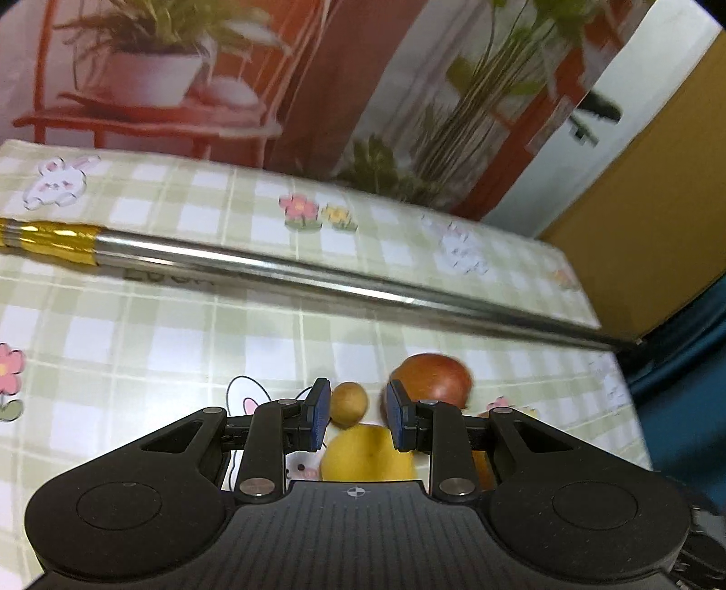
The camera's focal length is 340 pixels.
**Question:** I want the one farther from the camera, the lemon seen at column 367, row 453 or the point at column 180, row 284. Tell me briefly.
**Answer:** That's the point at column 180, row 284.

**Question:** Of the two, the long metal rod seen at column 318, row 277 and the small brown fruit seen at column 348, row 403, which one is farther back? Tell me briefly.
**Answer:** The long metal rod, by depth.

**Question:** As seen in the photo, which lies farther from the camera: the red apple seen at column 432, row 378 or the point at column 551, row 84? Tell me briefly.
**Answer:** The point at column 551, row 84, I'd say.

**Question:** How much further from the lens than the point at column 451, row 331 is the point at column 185, row 152, in mm? Tell me briefly.
**Answer:** That's about 126 millimetres.

**Question:** If I drew a straight line from the point at column 300, row 410 to the lemon seen at column 367, row 453, how long would it be, in mm? Tell me briefly.
**Answer:** ~70 millimetres

